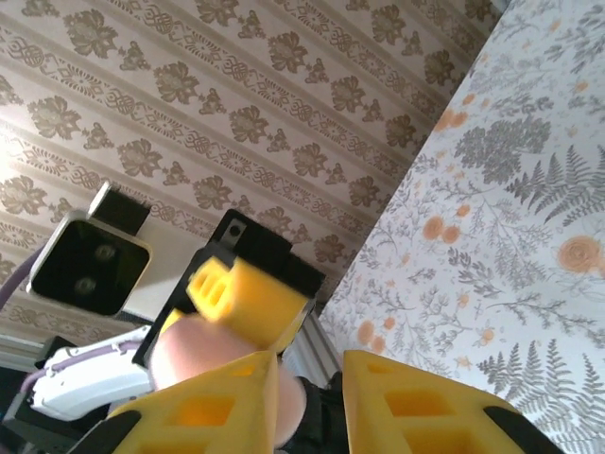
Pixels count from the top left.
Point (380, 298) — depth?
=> About 61.6 cm
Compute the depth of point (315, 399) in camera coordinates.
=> About 48.4 cm
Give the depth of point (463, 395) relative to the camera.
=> About 6.7 cm
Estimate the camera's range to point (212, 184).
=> About 68.3 cm
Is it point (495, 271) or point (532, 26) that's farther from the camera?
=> Point (532, 26)
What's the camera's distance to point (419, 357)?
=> About 49.9 cm
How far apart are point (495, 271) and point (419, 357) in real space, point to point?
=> About 15.2 cm
